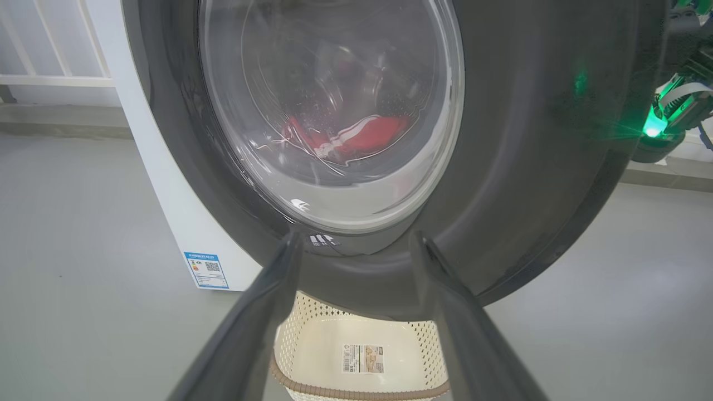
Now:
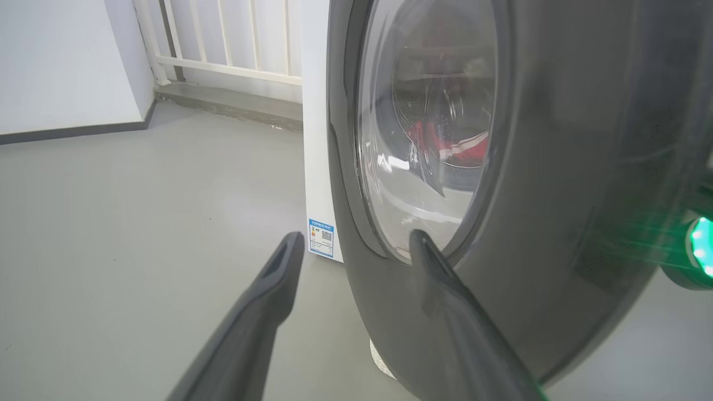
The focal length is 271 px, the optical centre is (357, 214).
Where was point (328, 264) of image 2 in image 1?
[229, 295]
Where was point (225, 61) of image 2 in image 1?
[61, 71]
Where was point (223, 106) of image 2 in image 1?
[70, 127]
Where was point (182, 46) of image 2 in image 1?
[0, 60]
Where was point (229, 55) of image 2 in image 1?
[65, 64]
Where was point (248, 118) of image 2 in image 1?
[107, 136]
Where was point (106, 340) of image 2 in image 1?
out of view
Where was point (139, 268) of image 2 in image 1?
out of view
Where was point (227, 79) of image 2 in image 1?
[70, 93]
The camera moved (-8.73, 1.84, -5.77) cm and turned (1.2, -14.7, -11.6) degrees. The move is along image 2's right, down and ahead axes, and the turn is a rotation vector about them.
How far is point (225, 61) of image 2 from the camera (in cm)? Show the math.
In image 1: (61, 71)
Lens distortion: too large to triangulate
Estimated depth: about 122.4 cm
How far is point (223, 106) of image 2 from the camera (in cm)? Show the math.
In image 1: (70, 127)
Lens distortion: too large to triangulate
Estimated depth: about 123.0 cm
